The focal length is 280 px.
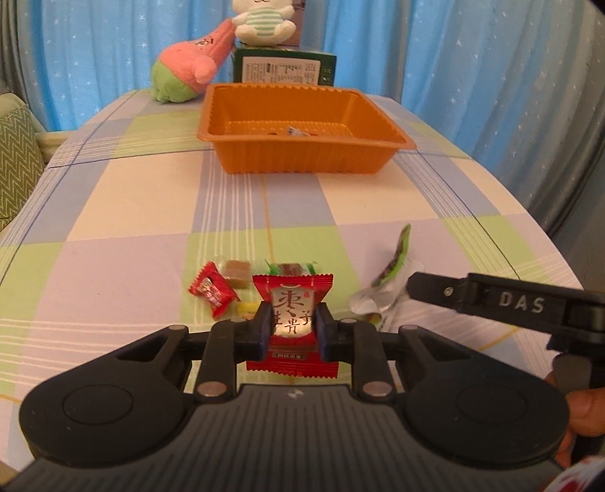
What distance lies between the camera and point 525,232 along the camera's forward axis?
13.18 inches

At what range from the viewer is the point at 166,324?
189 mm

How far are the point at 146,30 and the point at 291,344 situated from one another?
1.033 metres

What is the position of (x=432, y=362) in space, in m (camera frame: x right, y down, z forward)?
(0.038, 0.034, 0.067)

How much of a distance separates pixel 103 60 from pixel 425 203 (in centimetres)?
118.2

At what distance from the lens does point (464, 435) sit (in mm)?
39

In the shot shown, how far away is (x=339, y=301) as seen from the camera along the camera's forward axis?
0.740 ft

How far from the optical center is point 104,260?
220mm

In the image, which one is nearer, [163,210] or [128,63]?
[163,210]

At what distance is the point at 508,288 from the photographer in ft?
0.336

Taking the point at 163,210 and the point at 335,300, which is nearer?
the point at 335,300

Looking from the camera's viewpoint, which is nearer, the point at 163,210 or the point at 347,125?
the point at 163,210

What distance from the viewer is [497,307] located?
0.354 feet

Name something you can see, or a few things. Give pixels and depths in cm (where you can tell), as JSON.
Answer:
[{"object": "red snack packet", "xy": [293, 299], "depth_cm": 14.4}, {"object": "brown candy", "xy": [236, 271], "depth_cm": 22.2}, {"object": "red candy", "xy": [212, 290], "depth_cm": 19.6}, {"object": "green-wrapped candy", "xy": [289, 269]}, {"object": "orange tray", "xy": [303, 151], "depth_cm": 32.3}]

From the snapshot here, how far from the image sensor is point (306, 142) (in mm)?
299

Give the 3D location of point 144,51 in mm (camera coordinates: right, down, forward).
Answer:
(-515, -643, 702)

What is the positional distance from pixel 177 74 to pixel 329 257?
49.6cm

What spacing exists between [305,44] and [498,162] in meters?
0.886
